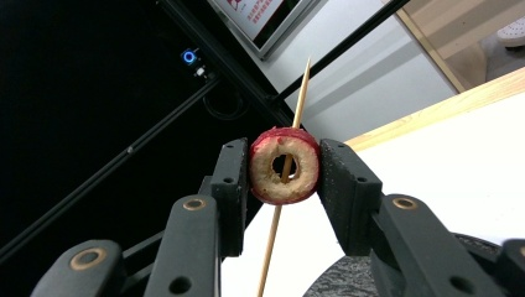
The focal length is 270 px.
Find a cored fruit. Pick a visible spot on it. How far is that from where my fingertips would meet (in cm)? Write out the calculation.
Where the fingertips would meet: pixel (283, 163), depth ≈ 11.2 cm
Cored fruit: pixel (281, 141), depth ≈ 10.1 cm
Ahead = object depth - fingertip depth = 10.1 - 11.2 = -1.1 cm
Right of the fingertips ≈ -0.1 cm
Down from the fingertips ≈ -0.9 cm
Total distance = sqrt(ahead^2 + right^2 + down^2) = sqrt((-1.1)^2 + (-0.1)^2 + (-0.9)^2) = 1.4 cm
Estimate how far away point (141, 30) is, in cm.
142.6
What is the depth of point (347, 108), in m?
1.667
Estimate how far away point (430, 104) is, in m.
1.391
